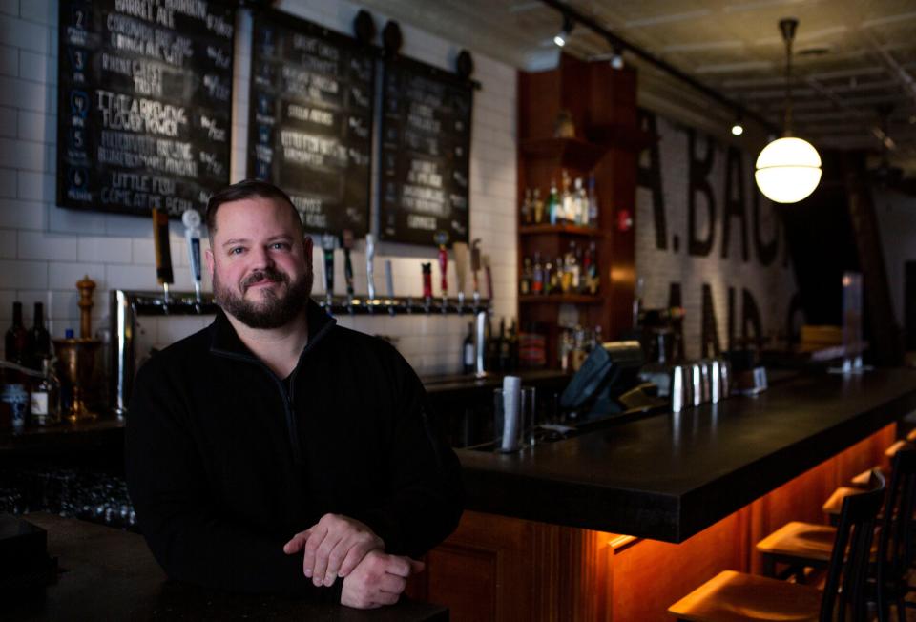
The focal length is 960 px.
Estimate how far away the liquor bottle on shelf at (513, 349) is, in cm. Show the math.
Edge pixels: (513, 319), (512, 371)
Actual size: about 33.3 cm
Apparent size = sqrt((513 - 512)^2 + (371 - 319)^2) = 52 px
Depth = focal length * actual size / apparent size = 960 * 33.3 / 52 = 614.8 cm
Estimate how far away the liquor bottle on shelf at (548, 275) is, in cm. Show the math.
Edge pixels: (549, 260), (547, 293)
Actual size: about 22.3 cm
Apparent size = sqrt((549 - 547)^2 + (293 - 260)^2) = 33 px
Depth = focal length * actual size / apparent size = 960 * 22.3 / 33 = 648.7 cm
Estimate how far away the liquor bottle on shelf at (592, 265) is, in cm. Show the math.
Edge pixels: (590, 243), (593, 294)
Actual size: about 36.2 cm
Apparent size = sqrt((593 - 590)^2 + (294 - 243)^2) = 51 px
Depth = focal length * actual size / apparent size = 960 * 36.2 / 51 = 681.4 cm
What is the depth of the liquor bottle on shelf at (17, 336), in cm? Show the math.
Edge pixels: (18, 301), (14, 363)
Actual size: about 22.6 cm
Apparent size = sqrt((18 - 14)^2 + (363 - 301)^2) = 62 px
Depth = focal length * actual size / apparent size = 960 * 22.6 / 62 = 349.9 cm
